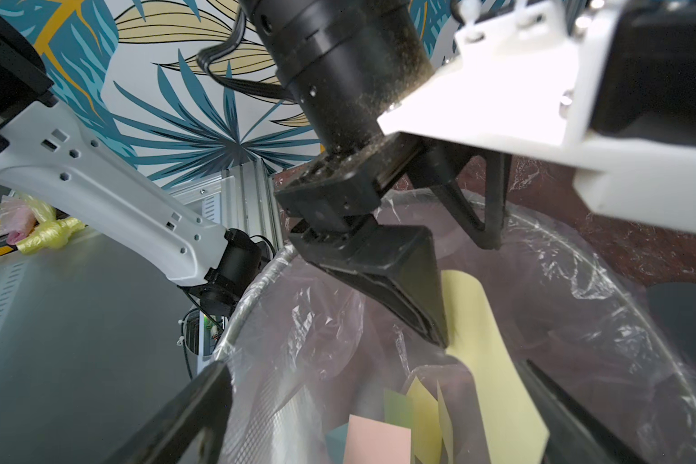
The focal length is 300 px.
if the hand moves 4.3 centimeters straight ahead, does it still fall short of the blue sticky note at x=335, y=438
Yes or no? Yes
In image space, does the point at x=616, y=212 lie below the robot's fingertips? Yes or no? No
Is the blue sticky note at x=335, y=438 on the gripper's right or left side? Left
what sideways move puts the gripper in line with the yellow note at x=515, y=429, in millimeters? 42 millimeters right
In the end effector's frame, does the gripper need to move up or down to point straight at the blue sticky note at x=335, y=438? Down
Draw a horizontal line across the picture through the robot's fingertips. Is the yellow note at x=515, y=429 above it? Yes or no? No
